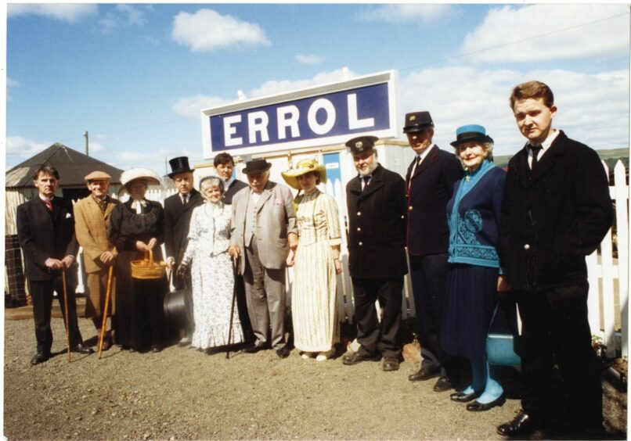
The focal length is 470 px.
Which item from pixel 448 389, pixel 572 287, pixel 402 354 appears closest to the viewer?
pixel 572 287

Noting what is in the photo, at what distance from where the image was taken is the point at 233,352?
4938mm

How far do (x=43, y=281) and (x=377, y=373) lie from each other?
3.61 meters

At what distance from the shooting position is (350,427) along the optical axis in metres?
3.15

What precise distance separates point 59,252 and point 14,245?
3.47 meters

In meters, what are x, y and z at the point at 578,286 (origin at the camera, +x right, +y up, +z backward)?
(1.45, -0.36, -2.56)

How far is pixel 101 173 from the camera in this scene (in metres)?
5.36

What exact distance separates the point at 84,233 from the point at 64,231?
214 mm

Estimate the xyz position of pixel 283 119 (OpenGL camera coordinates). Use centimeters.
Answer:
(-36, 114, -523)

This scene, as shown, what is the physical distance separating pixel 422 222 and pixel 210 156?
313 cm

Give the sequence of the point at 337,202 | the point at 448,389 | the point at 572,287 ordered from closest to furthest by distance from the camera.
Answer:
1. the point at 572,287
2. the point at 448,389
3. the point at 337,202

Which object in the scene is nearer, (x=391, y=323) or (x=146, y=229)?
(x=391, y=323)

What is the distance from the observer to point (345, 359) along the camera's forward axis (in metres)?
4.36

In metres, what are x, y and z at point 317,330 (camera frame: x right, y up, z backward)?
(0.02, -1.06, -4.48)

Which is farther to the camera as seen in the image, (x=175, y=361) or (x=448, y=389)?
(x=175, y=361)

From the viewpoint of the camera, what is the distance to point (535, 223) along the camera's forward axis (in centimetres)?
266

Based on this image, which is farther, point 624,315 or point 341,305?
point 341,305

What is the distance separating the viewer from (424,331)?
3840mm

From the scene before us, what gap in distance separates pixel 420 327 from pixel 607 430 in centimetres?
144

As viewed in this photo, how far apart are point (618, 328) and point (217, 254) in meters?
4.01

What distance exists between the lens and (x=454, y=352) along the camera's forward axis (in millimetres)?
3242

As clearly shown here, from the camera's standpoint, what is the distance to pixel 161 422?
3.44 meters

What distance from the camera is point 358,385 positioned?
3828 millimetres
